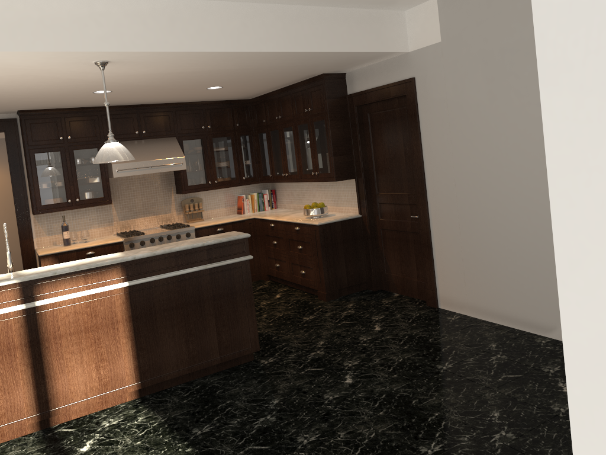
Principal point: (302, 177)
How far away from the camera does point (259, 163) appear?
7.75 metres

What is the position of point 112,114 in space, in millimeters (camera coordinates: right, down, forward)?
(-2450, -823, 6728)

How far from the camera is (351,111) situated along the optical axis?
20.1 feet

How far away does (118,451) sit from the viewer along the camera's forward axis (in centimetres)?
325

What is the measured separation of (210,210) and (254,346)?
11.7 feet

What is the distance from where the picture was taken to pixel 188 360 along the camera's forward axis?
411cm

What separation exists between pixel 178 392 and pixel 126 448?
744mm

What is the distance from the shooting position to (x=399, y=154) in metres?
5.67

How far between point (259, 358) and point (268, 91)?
12.3ft

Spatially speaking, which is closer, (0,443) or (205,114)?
(0,443)

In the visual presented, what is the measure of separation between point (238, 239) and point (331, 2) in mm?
2215

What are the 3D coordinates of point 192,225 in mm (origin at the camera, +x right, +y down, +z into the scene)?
(-1505, 642, 7087)

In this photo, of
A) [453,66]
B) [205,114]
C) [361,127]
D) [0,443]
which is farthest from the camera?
[205,114]

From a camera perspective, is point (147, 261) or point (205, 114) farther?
point (205, 114)

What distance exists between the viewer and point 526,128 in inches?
165

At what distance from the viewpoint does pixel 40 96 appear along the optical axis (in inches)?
212

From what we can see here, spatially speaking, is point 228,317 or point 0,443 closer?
point 0,443

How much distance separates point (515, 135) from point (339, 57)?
180 centimetres

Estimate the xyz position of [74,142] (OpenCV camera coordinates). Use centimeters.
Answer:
(-284, -44, 649)

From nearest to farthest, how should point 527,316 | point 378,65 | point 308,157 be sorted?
1. point 527,316
2. point 378,65
3. point 308,157

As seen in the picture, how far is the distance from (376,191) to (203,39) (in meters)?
2.82

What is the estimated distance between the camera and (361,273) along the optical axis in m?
6.23

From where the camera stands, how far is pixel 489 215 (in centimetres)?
461
